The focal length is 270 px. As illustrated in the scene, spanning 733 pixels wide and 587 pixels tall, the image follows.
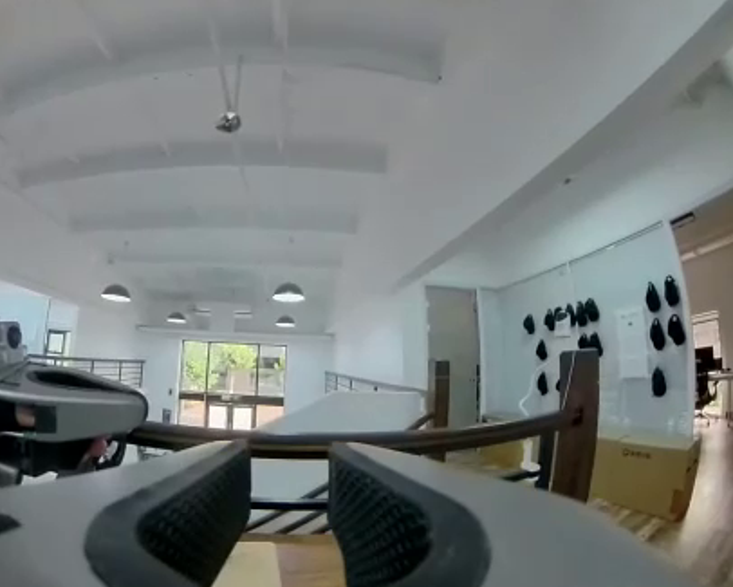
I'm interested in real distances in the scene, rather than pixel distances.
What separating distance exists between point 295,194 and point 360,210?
1.058 metres

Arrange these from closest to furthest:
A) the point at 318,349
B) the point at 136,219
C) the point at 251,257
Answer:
the point at 136,219, the point at 251,257, the point at 318,349

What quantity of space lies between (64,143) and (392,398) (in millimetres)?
4655

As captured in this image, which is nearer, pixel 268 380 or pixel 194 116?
pixel 194 116

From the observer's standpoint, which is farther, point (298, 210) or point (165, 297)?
point (165, 297)

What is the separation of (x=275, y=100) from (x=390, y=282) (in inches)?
89.76

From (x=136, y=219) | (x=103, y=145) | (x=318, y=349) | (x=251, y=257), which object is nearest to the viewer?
(x=103, y=145)

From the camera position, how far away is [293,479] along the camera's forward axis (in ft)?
6.149

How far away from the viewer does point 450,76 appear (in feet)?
6.278

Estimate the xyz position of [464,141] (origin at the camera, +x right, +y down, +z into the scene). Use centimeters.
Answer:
(74.2, -106.7, 186.2)

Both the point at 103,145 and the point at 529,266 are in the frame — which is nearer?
the point at 103,145

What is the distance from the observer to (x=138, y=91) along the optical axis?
1.632m

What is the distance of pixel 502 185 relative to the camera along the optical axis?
1.558 meters

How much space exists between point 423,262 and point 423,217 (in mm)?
406

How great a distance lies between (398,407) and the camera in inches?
93.03

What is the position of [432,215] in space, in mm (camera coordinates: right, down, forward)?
(573, -655, 2349)

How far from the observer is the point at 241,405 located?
4.557 meters

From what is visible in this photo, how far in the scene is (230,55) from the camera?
5.140 ft

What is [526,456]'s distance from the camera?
1022 millimetres

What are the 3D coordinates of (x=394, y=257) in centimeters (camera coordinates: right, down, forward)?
(31.8, -40.2, 311.8)

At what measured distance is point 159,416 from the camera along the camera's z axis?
4102mm

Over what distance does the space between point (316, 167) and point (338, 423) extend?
111.82 inches

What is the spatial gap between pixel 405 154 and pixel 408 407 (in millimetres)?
2524
